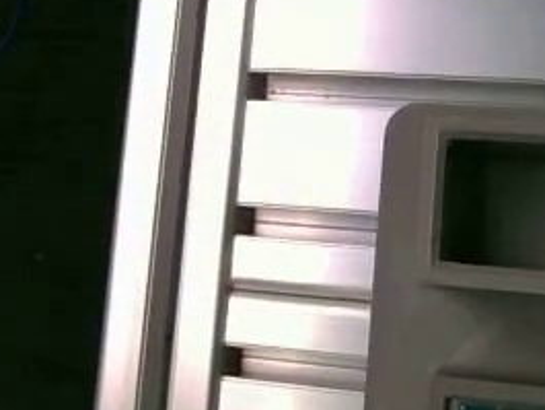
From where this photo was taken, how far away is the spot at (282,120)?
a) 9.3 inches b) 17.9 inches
a
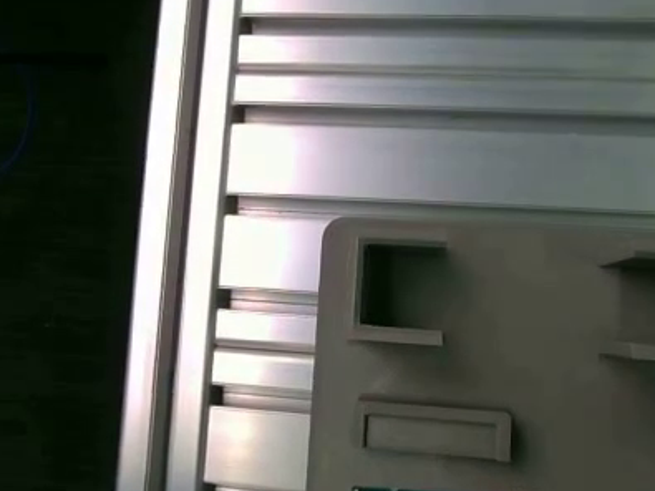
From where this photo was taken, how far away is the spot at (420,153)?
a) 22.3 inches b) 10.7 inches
b
